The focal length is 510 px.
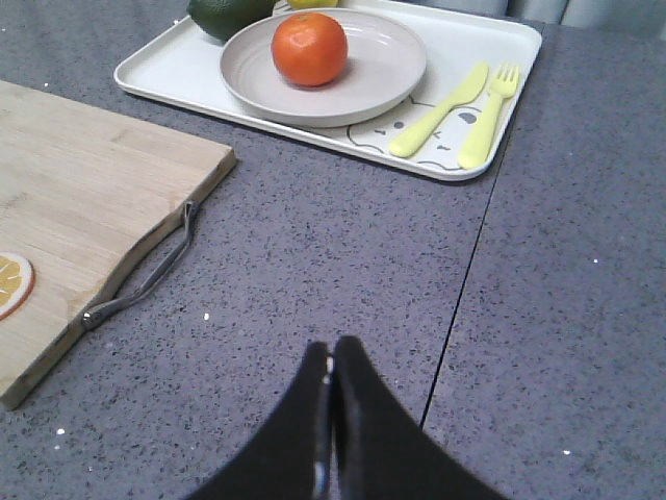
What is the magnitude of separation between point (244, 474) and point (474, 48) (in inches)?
21.75

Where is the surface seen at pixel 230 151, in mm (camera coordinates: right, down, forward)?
(-81, -71, 421)

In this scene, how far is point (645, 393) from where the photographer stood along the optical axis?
288mm

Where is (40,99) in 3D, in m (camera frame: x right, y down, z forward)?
(-0.269, -0.128, 0.480)

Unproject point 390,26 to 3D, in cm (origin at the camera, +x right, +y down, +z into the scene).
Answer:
(6.4, -22.1, 54.0)

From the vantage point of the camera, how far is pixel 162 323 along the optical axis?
0.33m

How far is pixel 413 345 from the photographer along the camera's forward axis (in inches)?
12.28

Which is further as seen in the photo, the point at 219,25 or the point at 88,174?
the point at 219,25

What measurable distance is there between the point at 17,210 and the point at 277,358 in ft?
0.76

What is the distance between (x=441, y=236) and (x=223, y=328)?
16.6 cm

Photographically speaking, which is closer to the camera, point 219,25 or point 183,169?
point 183,169

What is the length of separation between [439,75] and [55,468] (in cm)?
44.6

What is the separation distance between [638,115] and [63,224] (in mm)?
486

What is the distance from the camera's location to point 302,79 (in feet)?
1.57

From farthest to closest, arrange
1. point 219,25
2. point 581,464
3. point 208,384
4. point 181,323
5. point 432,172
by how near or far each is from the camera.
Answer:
point 219,25 > point 432,172 > point 181,323 > point 208,384 > point 581,464

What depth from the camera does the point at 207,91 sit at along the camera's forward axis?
506mm

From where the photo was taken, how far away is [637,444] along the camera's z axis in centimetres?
27.0

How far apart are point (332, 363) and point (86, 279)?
11.15 inches

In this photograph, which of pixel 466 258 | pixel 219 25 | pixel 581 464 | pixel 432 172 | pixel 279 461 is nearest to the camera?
pixel 279 461

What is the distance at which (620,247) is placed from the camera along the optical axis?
0.36 meters

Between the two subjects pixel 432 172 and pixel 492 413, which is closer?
pixel 492 413

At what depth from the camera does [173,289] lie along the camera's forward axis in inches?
13.66

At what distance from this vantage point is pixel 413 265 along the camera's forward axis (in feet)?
1.16
